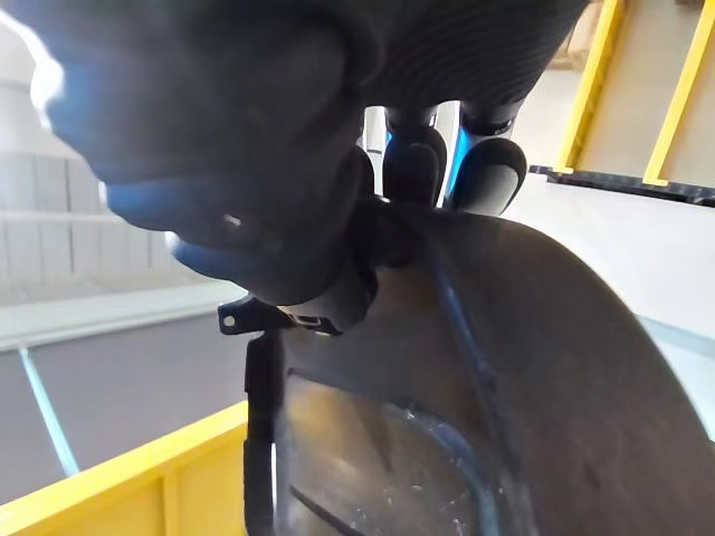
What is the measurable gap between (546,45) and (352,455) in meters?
0.121

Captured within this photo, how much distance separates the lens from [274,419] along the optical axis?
148 mm

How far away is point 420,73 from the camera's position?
64 millimetres

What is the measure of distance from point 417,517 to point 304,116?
0.110 m

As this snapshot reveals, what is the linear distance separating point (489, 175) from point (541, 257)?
38 millimetres

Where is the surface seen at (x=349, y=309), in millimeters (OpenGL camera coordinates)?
(0, -8, -95)

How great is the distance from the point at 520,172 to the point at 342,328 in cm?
7.3

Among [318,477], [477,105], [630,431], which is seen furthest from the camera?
[318,477]

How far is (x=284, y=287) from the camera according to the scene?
0.072 meters

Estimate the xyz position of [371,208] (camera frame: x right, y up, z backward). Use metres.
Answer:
(0.006, 0.019, -0.091)

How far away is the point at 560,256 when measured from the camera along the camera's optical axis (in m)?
0.081

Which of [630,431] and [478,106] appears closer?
[630,431]

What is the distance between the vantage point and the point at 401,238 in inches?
3.42

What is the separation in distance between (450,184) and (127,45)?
0.105 m

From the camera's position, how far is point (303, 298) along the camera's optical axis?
0.259 ft

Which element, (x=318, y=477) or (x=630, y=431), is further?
(x=318, y=477)

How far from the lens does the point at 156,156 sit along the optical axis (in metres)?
0.045

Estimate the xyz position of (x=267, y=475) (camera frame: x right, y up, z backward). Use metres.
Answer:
(-0.037, -0.088, -0.154)

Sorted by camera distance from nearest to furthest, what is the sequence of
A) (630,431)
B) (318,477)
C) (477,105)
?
(630,431) < (477,105) < (318,477)

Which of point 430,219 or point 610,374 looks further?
point 430,219

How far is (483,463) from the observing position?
0.080 m

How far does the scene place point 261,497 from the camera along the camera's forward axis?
0.157 meters
